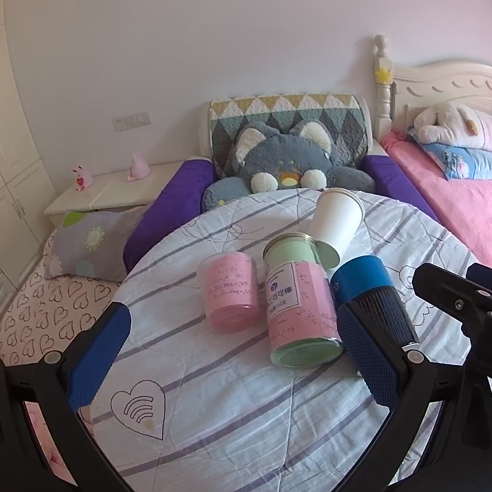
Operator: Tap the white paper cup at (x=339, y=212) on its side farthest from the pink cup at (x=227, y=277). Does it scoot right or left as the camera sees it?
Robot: Left
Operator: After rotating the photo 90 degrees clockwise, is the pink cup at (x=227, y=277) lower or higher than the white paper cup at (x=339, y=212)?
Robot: Higher
